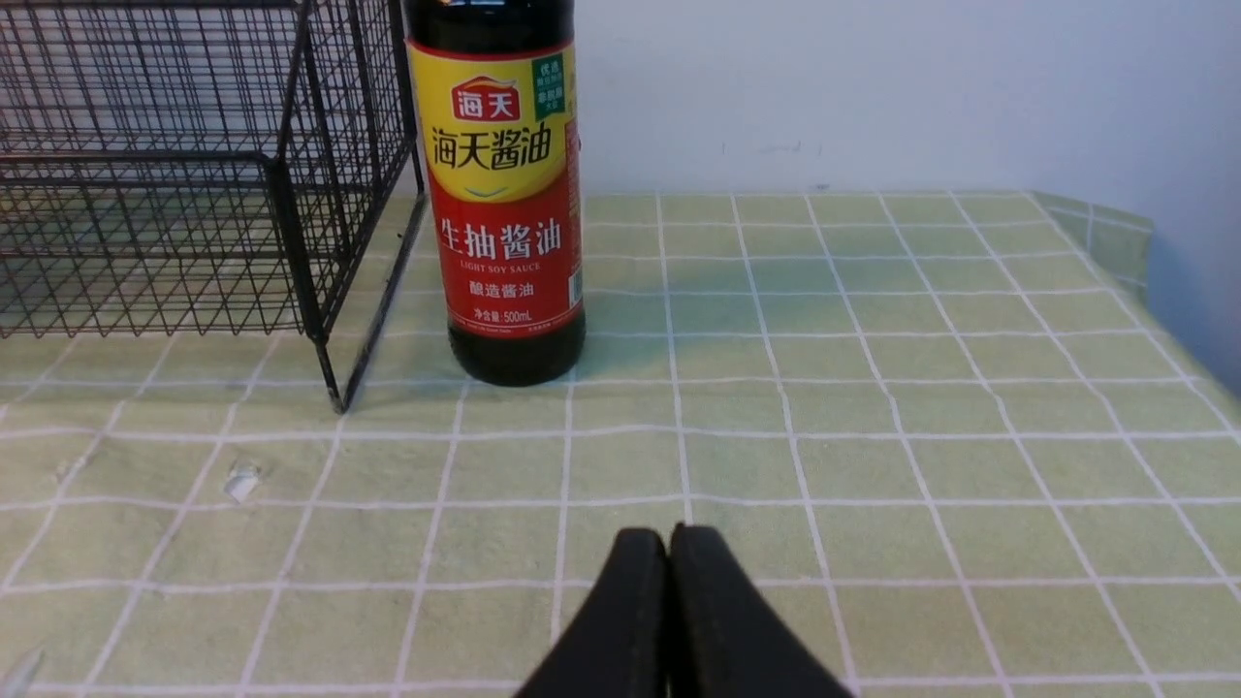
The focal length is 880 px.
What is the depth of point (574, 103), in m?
0.34
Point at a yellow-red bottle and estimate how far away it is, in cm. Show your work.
Position in the image: (505, 193)
Endpoints: (432, 194), (578, 188)
Size in the image = √((578 − 432)² + (194 − 188)²) = 146 px
Physical size ≈ 5.7 cm
Distance = focal length × physical size / size in the image = 880 × 5.7 / 146 = 34.4 cm
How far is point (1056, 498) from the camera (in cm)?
34.6
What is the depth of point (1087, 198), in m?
0.60
